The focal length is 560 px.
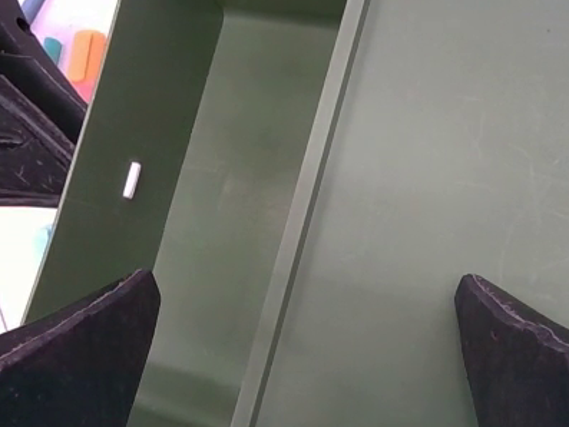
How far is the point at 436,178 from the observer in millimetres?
156

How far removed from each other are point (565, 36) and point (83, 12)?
0.413 metres

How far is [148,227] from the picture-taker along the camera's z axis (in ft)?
0.794

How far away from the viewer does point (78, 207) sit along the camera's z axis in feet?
0.677

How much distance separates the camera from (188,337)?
0.788 feet

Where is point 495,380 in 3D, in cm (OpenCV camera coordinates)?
(4.5, 3.6, 11.5)

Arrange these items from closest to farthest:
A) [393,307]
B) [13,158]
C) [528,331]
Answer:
1. [528,331]
2. [393,307]
3. [13,158]

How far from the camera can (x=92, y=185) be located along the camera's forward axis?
211 mm

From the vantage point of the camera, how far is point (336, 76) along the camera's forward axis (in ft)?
0.548

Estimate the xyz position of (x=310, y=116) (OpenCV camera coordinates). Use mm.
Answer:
(11, -41, 241)

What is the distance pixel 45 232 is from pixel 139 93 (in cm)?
25.8

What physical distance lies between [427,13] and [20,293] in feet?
1.265

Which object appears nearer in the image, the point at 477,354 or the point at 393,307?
the point at 477,354

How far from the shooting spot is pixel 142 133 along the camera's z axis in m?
0.228

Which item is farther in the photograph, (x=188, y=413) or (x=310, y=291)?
(x=188, y=413)

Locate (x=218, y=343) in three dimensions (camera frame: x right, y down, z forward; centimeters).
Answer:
(-2.7, 5.4, 23.5)

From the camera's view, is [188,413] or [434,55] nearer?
[434,55]

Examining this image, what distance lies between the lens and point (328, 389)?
153 mm

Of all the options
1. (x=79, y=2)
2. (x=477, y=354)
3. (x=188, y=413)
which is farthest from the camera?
(x=79, y=2)

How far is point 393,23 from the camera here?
16.7cm

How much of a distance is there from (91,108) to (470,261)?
5.49 inches

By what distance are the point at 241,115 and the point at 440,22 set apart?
11.0 centimetres

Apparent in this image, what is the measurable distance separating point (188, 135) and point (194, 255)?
0.054m
